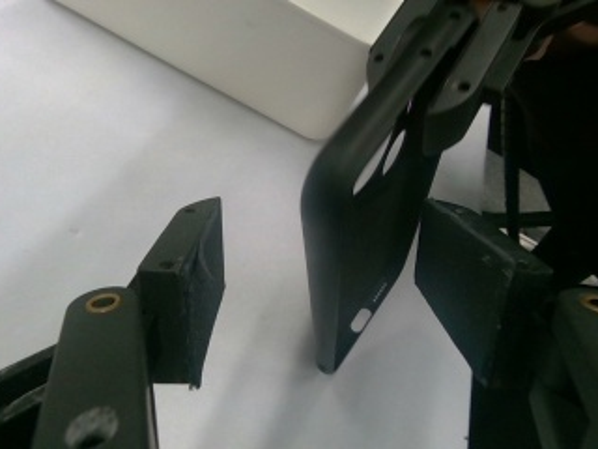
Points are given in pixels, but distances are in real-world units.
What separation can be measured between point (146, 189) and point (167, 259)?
0.19m

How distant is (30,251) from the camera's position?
202 millimetres

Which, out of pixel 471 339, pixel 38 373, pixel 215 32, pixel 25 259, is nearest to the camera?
pixel 38 373

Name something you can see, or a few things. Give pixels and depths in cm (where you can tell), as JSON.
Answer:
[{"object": "case", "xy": [350, 251]}, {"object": "white box", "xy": [258, 47], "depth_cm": 27.4}]

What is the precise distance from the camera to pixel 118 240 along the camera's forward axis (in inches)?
8.77

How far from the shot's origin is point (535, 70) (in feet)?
0.81

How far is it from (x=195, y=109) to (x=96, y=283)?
15.3cm

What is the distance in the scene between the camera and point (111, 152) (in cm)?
25.3

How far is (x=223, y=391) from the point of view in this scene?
0.655 ft

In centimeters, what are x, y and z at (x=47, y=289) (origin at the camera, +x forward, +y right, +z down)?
(19.5, -12.5, 3.2)

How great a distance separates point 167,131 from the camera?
279mm

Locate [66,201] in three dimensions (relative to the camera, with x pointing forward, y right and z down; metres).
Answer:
(0.224, -0.133, -0.013)

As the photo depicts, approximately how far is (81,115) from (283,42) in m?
0.14

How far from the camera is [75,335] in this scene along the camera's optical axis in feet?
0.20

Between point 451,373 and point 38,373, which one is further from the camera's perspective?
point 451,373

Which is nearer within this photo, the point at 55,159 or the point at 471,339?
the point at 471,339

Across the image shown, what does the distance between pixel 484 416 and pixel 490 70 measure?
209 millimetres

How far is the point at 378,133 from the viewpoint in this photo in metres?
0.10
